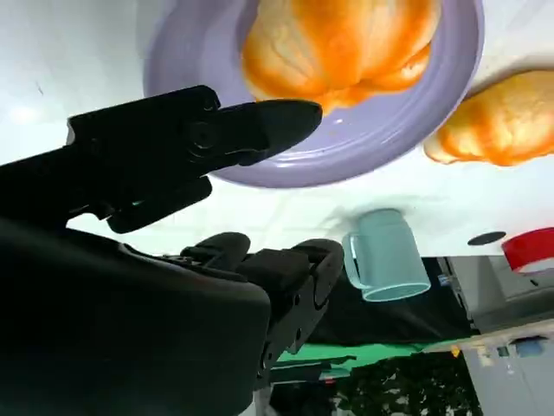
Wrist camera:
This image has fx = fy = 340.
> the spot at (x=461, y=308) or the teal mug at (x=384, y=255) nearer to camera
The teal mug at (x=384, y=255) is closest.
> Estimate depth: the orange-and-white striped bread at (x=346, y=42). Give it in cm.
It's 14.2 centimetres away.
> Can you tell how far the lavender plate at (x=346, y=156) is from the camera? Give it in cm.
Around 27.8 centimetres.
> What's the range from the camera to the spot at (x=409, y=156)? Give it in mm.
312 millimetres.
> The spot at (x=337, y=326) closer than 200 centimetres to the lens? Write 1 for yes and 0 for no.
1
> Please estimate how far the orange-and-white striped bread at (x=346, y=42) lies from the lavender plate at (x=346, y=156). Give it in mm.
Roughly 141 millimetres in a straight line.
